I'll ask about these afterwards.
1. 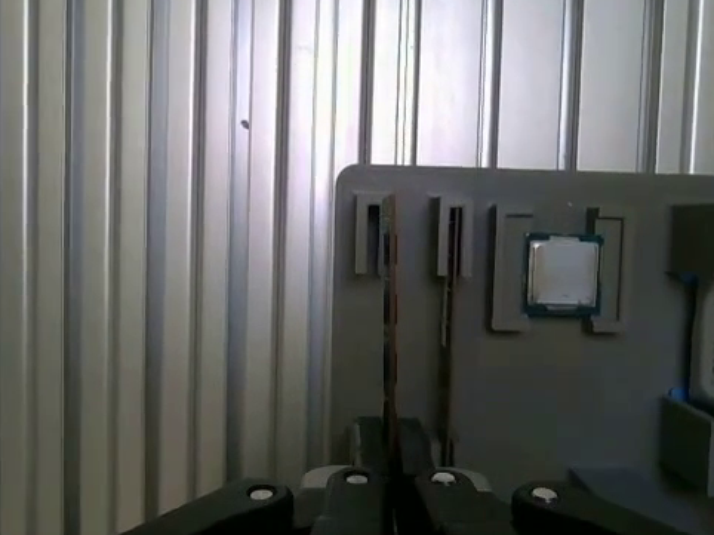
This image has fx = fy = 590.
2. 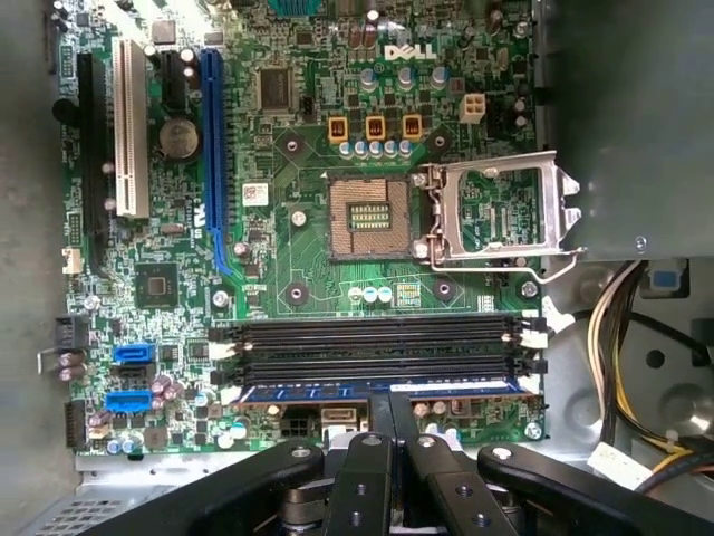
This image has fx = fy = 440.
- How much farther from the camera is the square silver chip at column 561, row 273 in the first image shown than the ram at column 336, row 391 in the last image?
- 5.6 centimeters.
